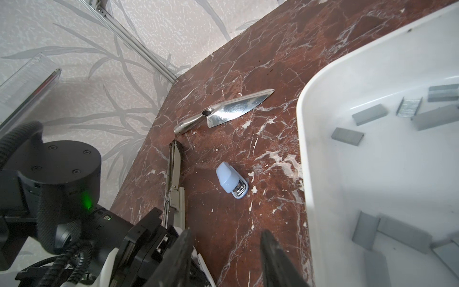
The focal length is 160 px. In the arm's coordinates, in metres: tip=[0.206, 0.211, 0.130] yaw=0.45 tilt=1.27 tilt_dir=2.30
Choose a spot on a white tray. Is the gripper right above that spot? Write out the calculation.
White tray: pixel (394, 176)
Where the gripper would land: (299, 258)
Gap right in the image ≈ 0.102 m
Gap up in the image ≈ 0.048 m
Image right, in the arm's axes = (cos(yaw), sin(yaw)) = (cos(0.45), sin(0.45)) = (0.900, 0.435)
Image up, in the arm's axes = (-sin(yaw), cos(yaw)) = (-0.435, 0.900)
Move = gap right × image right + gap up × image up = 0.102 × (0.900, 0.435) + 0.048 × (-0.435, 0.900) = (0.071, 0.088) m
Goal = tip + move = (0.206, 0.211) + (0.071, 0.088) = (0.277, 0.299) m
Distance to move = √(0.071² + 0.088²) = 0.113 m
Lined up (within 0.02 m)? 0.113 ≥ 0.02, so no
